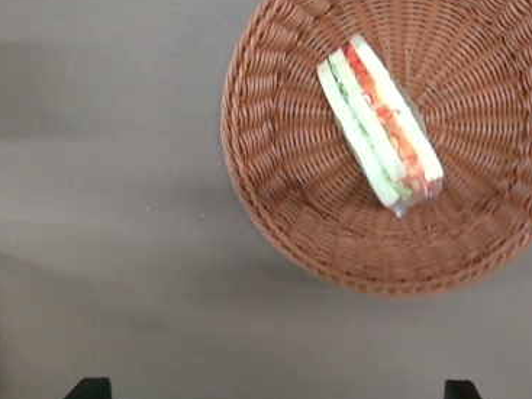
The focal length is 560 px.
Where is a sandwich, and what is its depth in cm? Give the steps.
Position in the image: (380, 124)
Opposite edges: (347, 141), (413, 107)
Apparent size = √((413 − 347)² + (141 − 107)²) = 74 px
Physical size ≈ 5.4 cm
Depth = focal length × physical size / apparent size = 560 × 5.4 / 74 = 40.9 cm
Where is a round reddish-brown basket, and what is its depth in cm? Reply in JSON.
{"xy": [277, 216], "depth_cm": 48.1}
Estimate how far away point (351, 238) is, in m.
0.510
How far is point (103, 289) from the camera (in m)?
0.550
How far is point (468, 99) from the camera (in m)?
0.477
